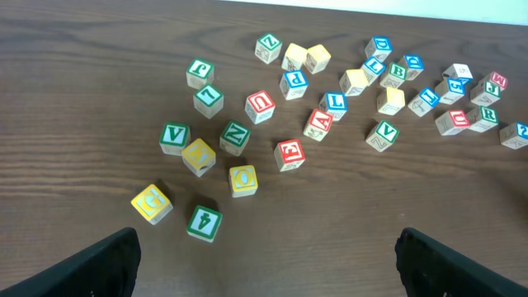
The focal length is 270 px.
The arm's lateral step to align the jaws with the cropped cube at pixel (x=259, y=102) is 9 millimeters left.
